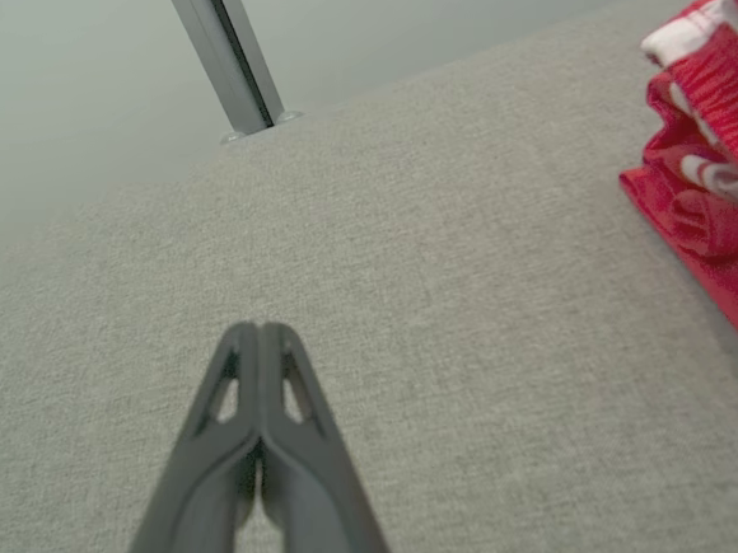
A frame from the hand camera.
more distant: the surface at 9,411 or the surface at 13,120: The surface at 13,120.
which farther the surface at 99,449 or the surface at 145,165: The surface at 145,165.
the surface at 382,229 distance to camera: 11 inches.
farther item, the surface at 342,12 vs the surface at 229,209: The surface at 342,12.
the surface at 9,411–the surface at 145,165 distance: 21 inches.
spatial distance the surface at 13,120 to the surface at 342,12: 15 inches.
